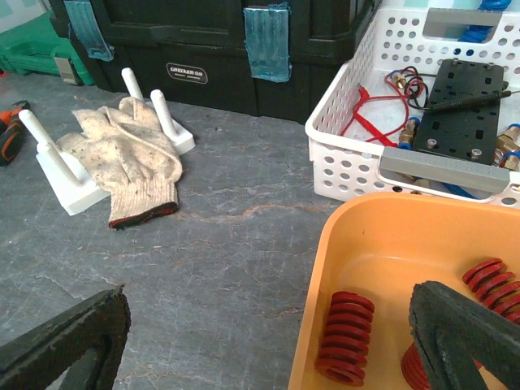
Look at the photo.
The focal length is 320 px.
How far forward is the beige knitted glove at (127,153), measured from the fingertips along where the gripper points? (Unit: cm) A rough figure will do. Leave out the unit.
25
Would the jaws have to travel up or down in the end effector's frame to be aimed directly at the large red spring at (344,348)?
down
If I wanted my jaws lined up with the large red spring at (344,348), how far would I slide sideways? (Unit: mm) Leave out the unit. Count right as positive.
50
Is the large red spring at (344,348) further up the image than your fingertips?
no
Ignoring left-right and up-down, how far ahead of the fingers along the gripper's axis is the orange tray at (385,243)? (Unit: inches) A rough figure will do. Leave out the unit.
5
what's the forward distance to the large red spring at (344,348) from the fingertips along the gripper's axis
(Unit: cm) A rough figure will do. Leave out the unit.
6
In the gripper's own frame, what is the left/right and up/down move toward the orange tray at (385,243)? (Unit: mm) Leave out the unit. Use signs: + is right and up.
[98, -75]
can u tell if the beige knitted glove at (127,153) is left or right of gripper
left
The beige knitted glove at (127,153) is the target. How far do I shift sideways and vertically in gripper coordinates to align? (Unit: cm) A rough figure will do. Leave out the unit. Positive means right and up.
[-15, -4]
